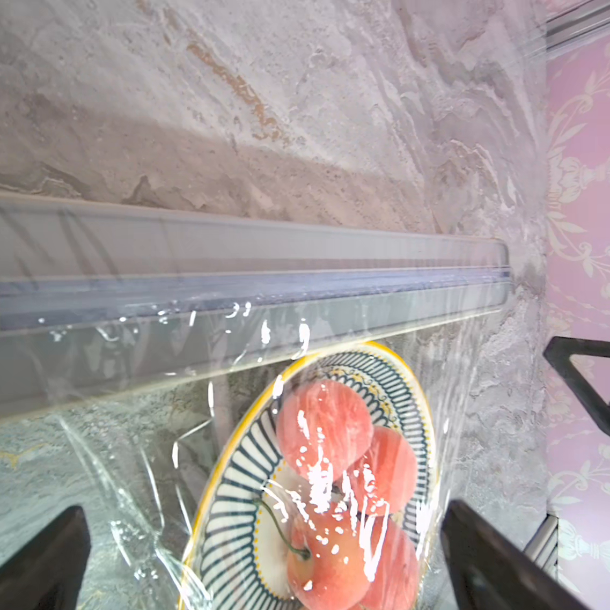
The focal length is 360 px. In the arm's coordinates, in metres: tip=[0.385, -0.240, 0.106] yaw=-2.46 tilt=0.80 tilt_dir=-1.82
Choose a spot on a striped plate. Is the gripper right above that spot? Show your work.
Striped plate: at (244, 608)
Going straight down, the gripper lands at: (140, 429)
Error right in the picture ≈ 0.051 m
Error up in the picture ≈ -0.098 m
Picture right, in the arm's axes = (cos(yaw), sin(yaw)) = (cos(-2.46), sin(-2.46)) = (-0.777, -0.630)
Picture up, in the arm's axes = (-sin(yaw), cos(yaw)) = (0.630, -0.777)
Move = error right * picture right + error up * picture up = 0.051 * (-0.777, -0.630) + (-0.098) * (0.630, -0.777) = (-0.101, 0.044) m
Goal = tip + move = (0.385, -0.240) + (-0.101, 0.044) = (0.284, -0.196) m
Distance to move = sqrt((-0.101)^2 + 0.044^2) = 0.110 m
Lined up (within 0.02 m)? 0.110 >= 0.02, so no
